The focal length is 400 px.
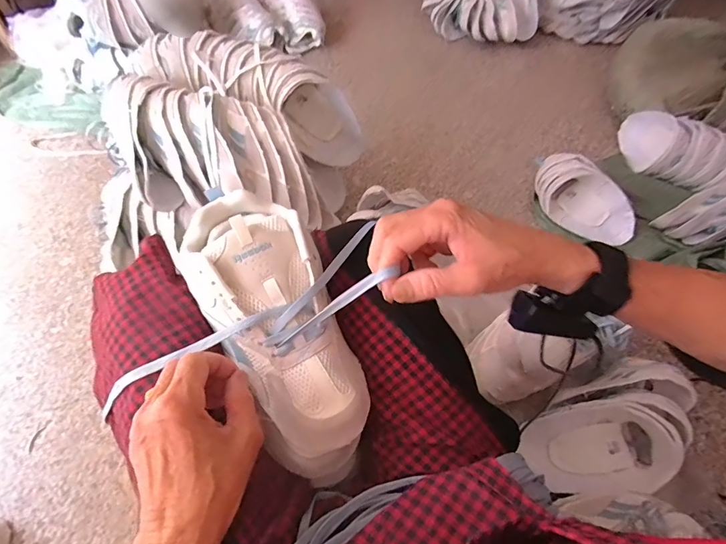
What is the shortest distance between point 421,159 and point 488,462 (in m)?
0.967

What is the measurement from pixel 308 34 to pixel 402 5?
0.753 m

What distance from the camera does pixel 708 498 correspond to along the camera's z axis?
2.213 ft

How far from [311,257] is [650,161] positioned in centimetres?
118.5

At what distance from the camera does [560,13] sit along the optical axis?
4.941ft

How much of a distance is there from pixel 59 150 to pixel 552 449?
1448mm

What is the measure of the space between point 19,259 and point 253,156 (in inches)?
27.25

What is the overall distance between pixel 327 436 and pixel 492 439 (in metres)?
0.152

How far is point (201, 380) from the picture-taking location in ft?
0.879

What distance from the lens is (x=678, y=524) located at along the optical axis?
0.538 meters

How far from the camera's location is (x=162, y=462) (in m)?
0.239

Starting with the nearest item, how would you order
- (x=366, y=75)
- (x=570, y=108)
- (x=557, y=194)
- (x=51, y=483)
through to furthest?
(x=51, y=483) → (x=557, y=194) → (x=570, y=108) → (x=366, y=75)

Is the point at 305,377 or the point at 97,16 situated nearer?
the point at 305,377

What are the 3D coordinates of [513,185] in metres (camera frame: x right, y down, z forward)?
(0.414, -0.235, 1.127)

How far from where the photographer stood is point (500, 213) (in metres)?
1.110

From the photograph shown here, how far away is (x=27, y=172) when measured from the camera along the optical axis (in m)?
1.103

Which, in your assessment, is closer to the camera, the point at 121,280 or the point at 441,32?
the point at 121,280

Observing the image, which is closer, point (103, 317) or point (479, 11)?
point (103, 317)

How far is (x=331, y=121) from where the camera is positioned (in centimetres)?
88.6

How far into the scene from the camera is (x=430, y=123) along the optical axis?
123.6 centimetres

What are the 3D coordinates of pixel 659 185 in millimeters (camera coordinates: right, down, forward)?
(830, -239, 1149)

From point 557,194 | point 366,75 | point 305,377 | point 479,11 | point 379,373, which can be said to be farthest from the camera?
point 366,75

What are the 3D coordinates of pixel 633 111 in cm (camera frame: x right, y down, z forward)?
(79.3, -46.5, 121.4)
